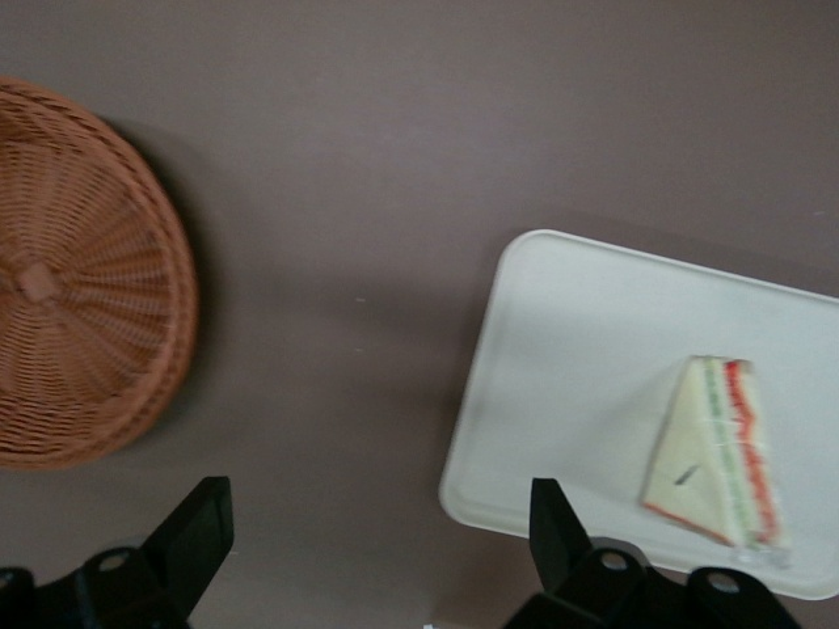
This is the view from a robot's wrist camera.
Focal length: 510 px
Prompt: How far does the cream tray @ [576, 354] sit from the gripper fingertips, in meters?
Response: 0.298 meters

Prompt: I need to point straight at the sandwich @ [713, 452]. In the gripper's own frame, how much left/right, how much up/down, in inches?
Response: right by 8.9 inches; down by 3.1 inches

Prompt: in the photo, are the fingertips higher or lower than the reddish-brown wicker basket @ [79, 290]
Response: lower

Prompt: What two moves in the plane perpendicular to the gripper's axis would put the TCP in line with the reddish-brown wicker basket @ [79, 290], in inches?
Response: left by 10.5 inches; up by 1.4 inches

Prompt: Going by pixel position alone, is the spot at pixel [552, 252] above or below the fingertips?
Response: above

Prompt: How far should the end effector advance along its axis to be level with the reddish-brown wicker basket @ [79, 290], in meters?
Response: 0.260 meters

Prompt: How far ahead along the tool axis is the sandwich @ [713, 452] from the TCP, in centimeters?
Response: 19.7 centimeters

